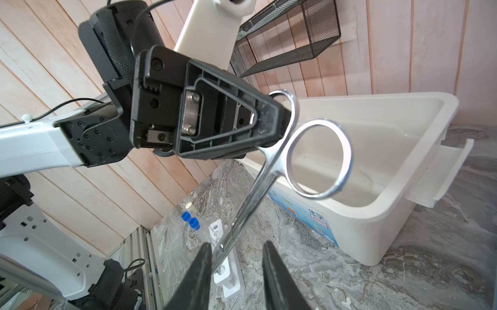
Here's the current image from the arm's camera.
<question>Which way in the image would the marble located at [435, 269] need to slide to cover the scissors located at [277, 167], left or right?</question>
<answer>Left.</answer>
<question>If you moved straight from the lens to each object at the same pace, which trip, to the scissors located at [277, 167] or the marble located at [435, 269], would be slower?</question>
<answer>The marble.</answer>
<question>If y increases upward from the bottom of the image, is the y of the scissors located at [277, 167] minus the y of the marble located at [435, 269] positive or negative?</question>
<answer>Positive.</answer>
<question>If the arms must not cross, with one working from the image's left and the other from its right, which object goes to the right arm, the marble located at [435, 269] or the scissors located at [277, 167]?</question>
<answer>The marble.</answer>
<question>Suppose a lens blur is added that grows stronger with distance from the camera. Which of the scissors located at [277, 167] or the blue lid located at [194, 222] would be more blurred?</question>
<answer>The blue lid.</answer>
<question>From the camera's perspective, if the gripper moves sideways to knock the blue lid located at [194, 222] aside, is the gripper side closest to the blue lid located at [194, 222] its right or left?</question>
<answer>Left.</answer>
